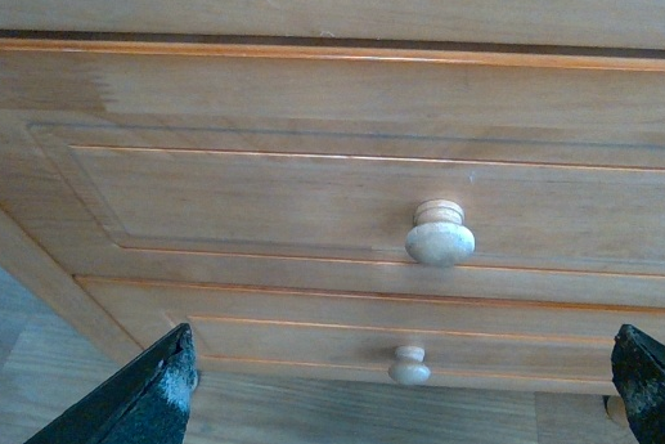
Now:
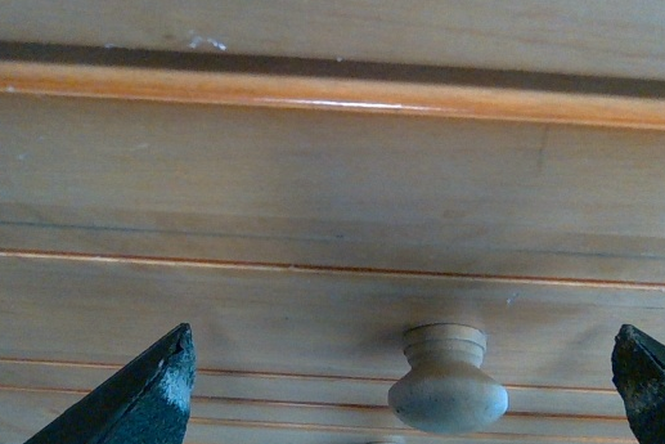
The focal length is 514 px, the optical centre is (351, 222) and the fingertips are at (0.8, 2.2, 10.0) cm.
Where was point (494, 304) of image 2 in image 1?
[463, 181]
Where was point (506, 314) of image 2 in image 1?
[472, 190]
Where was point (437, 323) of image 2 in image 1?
[432, 200]
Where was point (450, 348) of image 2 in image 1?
[441, 212]
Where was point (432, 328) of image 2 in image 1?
[430, 202]
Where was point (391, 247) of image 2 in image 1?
[404, 139]
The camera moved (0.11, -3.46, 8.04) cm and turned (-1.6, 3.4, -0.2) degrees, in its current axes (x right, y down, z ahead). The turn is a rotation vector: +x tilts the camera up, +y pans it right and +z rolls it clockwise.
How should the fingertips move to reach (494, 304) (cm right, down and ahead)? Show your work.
Same point in image 1: (463, 181)
Lens distortion: small
Without the rotation = (463, 181) rotated by (1.6, -3.4, 0.2) degrees = (432, 167)
Disparity in y = 167 - 304 = -137 px
Pixels from centre = 167 - 222 = -55 px
Depth = (focal length · move down - pixels from centre · move ahead) / disparity = (514 · (-3.46) - (-55) · 8.04) / (-137) = (-1778.44 - (-442.2)) / (-137) = -1336.24 / (-137) = 9.8 cm
Right of the camera = (x - centre x) · depth / focal length = (494 - 351) · 9.8 / 514 = 2.7 cm
Down from the camera = (y - centre y) · depth / focal length = (304 - 222) · 9.8 / 514 = 1.6 cm
Offset = (right, down, depth) - fingertips = (2.7, 1.6, 9.8) - (0.8, 2.2, 10.0) = (1.9, -0.6, -0.2) cm
Between the fingers? yes
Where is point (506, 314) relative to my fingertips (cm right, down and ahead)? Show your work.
Same point in image 1: (472, 190)
Lens distortion: small
Without the rotation = (472, 190) rotated by (1.6, -3.4, 0.2) degrees = (441, 176)
Disparity in y = 176 - 314 = -138 px
Pixels from centre = 176 - 222 = -46 px
Depth = (focal length · move down - pixels from centre · move ahead) / disparity = (514 · (-3.46) - (-46) · 8.04) / (-138) = (-1778.44 - (-369.84)) / (-138) = -1408.6 / (-138) = 10.2 cm
Right of the camera = (x - centre x) · depth / focal length = (506 - 351) · 10.2 / 514 = 3.1 cm
Down from the camera = (y - centre y) · depth / focal length = (314 - 222) · 10.2 / 514 = 1.8 cm
Offset = (right, down, depth) - fingertips = (3.1, 1.8, 10.2) - (0.8, 2.2, 10.0) = (2.3, -0.4, 0.2) cm
Between the fingers? maybe
